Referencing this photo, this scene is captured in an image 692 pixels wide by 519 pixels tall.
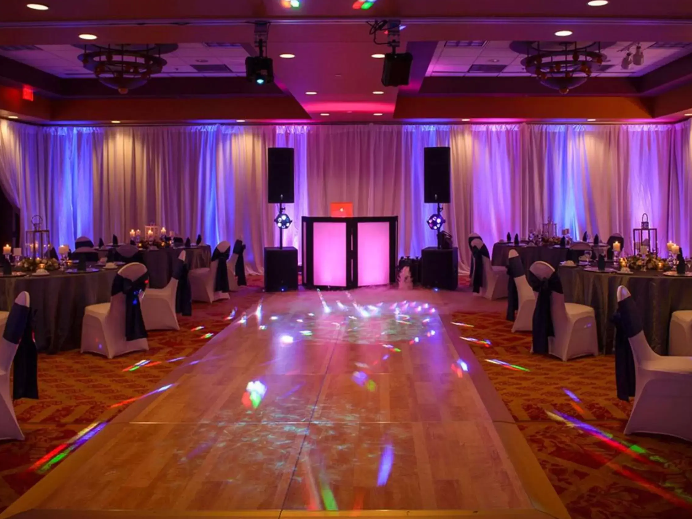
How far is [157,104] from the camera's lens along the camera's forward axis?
41.3 ft

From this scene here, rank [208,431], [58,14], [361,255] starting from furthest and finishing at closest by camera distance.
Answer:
1. [361,255]
2. [58,14]
3. [208,431]

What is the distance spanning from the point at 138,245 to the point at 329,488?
291 inches

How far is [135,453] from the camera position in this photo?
4.23 meters

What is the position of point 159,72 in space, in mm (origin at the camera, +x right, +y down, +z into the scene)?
(-2421, -2430, 9076)

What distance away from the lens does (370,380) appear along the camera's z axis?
5.87 m

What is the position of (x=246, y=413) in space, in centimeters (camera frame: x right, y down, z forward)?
(-71, 109, 499)

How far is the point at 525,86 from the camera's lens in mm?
12194

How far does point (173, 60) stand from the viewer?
34.1 feet

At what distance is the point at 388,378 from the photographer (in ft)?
19.5

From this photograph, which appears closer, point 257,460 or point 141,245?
point 257,460

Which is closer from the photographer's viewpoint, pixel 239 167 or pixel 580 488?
pixel 580 488

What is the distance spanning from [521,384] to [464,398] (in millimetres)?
661

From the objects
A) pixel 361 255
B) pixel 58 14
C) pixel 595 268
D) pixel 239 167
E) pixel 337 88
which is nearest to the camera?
pixel 58 14

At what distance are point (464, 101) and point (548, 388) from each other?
7861 mm

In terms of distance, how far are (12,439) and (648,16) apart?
565 cm

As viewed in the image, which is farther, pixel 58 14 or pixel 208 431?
pixel 58 14

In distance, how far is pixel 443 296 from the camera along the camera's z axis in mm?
10629

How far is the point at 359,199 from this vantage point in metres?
13.7

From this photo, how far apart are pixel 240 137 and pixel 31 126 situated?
382 cm

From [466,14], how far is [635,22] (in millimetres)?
1407

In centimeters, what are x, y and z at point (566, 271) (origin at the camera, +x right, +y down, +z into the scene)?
(230, 12, 737)

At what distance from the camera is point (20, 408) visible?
511 cm
